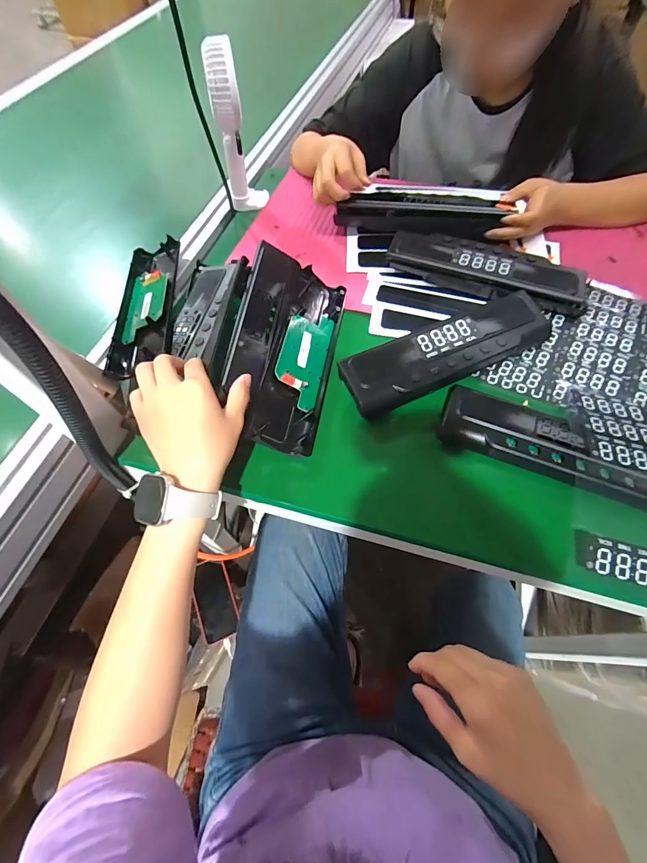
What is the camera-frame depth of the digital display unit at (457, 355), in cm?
43.0
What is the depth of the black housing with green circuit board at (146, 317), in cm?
48.3
